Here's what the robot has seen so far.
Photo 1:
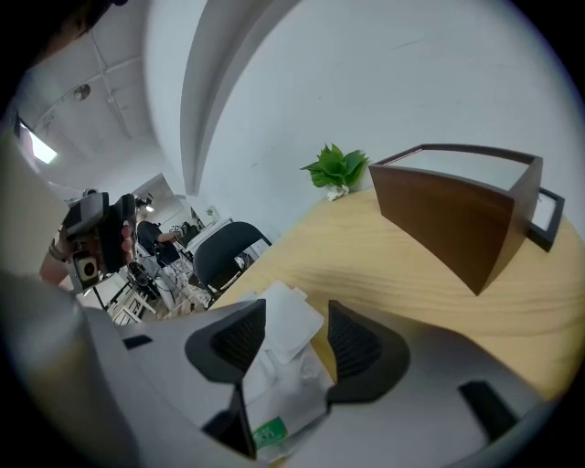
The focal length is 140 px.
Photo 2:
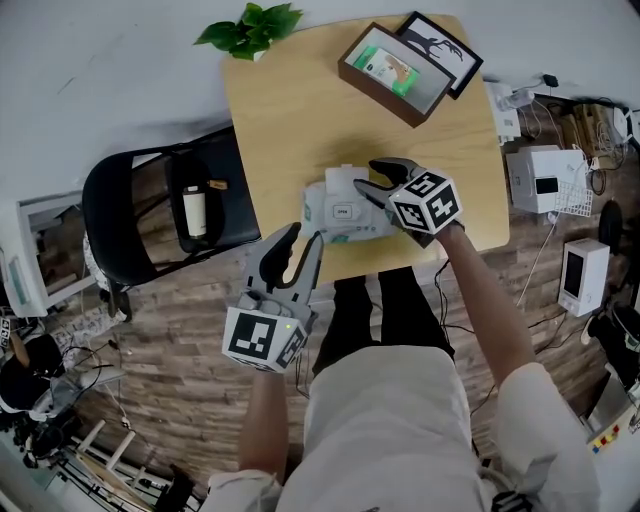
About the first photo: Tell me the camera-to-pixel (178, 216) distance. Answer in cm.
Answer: ~338.2 centimetres
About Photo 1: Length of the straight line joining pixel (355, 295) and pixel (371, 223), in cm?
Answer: ~14.9 centimetres
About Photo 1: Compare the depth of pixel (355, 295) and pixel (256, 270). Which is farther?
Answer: pixel (256, 270)
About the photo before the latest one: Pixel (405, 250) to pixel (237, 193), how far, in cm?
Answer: ~110.2 centimetres
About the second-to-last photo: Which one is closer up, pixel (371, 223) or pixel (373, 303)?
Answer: pixel (373, 303)
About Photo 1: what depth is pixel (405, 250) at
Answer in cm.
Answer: ~15.4 centimetres
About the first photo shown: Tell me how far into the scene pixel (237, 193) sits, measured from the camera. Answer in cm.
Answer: ~101.7 centimetres
